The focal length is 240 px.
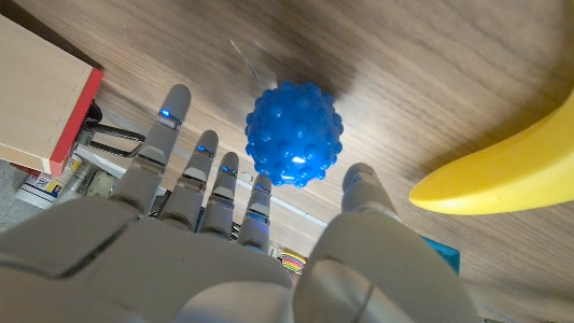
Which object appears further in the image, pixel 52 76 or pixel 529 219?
pixel 529 219

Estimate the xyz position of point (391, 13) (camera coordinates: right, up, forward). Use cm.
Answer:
(4.5, 6.0, 11.7)

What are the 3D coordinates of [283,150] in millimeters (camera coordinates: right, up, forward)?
(-3, 5, 129)

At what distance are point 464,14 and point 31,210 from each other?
4.450 feet

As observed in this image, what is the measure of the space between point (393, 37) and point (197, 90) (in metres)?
0.15

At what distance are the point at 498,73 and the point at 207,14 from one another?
0.497ft

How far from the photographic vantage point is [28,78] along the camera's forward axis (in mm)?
174

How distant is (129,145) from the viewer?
1.225 ft

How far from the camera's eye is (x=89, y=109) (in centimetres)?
21.2

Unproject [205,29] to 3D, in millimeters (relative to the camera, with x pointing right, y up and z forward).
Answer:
(-52, 76, 151)

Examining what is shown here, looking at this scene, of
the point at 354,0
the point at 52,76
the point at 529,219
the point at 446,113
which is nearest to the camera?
the point at 354,0

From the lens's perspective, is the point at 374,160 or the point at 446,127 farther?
the point at 374,160

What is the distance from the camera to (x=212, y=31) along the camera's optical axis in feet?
0.49

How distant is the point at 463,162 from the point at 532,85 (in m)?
0.05

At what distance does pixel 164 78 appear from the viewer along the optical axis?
203 mm

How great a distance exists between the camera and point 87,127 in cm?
21.3

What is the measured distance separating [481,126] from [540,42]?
4.8cm

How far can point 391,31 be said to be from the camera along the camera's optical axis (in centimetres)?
12.3

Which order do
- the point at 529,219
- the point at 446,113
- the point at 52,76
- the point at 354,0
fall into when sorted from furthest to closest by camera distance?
1. the point at 529,219
2. the point at 52,76
3. the point at 446,113
4. the point at 354,0

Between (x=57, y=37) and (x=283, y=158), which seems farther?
(x=57, y=37)

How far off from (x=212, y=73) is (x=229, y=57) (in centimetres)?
2.5

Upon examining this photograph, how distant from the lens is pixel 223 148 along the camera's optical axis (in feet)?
0.89

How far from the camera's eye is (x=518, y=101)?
0.439 ft
